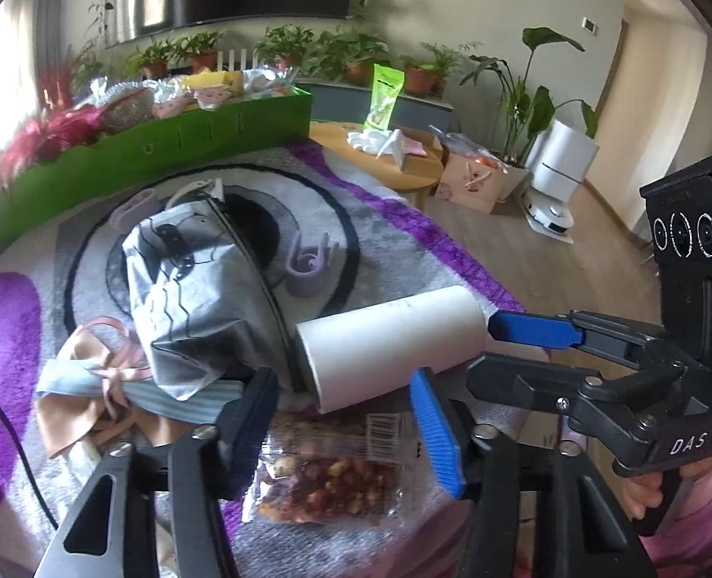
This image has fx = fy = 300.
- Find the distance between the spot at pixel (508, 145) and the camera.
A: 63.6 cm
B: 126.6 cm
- B
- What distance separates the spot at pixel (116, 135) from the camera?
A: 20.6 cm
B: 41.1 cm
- A
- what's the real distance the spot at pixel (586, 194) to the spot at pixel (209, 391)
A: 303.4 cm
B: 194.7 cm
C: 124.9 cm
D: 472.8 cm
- A
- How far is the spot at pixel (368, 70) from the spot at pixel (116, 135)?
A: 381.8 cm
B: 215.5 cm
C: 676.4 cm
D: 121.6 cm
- D
